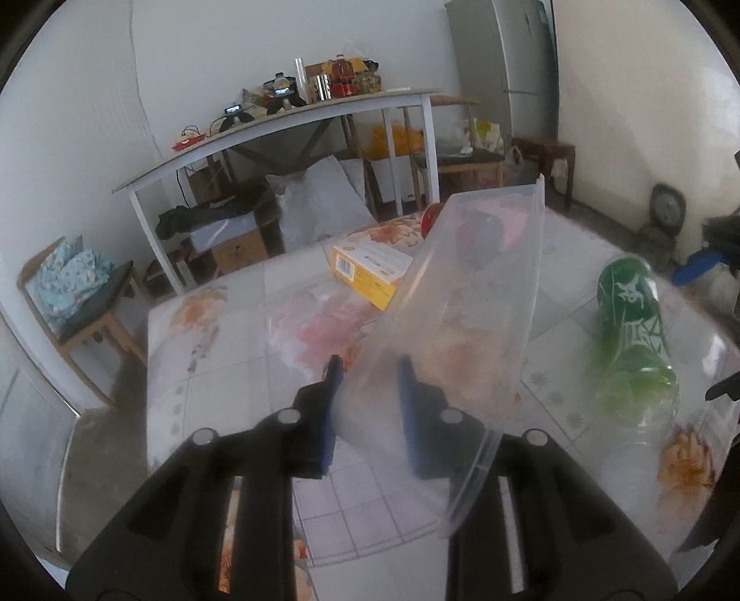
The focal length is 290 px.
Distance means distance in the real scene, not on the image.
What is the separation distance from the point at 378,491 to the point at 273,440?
13.4 cm

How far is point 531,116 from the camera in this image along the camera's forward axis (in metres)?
1.53

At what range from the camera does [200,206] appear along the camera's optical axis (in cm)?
101.9

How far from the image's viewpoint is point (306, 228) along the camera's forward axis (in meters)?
1.37

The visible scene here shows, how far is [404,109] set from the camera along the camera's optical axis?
1235 millimetres

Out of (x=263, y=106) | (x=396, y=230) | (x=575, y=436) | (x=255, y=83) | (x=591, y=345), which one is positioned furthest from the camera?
(x=255, y=83)

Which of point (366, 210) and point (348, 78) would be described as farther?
point (366, 210)

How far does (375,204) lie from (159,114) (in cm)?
170.3

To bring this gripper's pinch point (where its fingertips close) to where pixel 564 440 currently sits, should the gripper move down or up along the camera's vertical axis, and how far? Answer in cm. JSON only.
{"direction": "down", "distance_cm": 7.4}

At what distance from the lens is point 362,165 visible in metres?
1.44

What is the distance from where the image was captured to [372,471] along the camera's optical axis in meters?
0.18

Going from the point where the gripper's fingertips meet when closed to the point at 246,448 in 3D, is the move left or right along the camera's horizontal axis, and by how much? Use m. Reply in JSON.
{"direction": "left", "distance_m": 0.036}

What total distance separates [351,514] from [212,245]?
117.4 cm

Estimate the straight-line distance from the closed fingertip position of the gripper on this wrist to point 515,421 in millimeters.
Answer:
138

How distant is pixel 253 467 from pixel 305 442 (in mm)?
18

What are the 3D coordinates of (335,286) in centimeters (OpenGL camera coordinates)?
(-4.4, 1.3, -34.9)

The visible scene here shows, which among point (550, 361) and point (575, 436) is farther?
point (550, 361)

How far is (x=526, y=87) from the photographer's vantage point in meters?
1.40

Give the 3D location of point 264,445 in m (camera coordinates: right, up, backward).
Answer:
(-0.031, -0.042, -0.070)

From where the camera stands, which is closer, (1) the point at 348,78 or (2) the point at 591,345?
(2) the point at 591,345

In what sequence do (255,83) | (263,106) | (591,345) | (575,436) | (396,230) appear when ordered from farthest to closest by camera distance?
1. (255,83)
2. (263,106)
3. (396,230)
4. (591,345)
5. (575,436)

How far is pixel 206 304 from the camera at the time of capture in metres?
0.37

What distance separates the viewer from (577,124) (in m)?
1.31

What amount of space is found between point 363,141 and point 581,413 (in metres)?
1.96

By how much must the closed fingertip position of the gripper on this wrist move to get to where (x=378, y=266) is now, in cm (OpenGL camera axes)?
(0.8, 6.5, -15.0)

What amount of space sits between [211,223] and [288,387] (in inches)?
40.56

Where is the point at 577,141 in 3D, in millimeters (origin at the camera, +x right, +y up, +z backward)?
(1444, 1093, -1381)
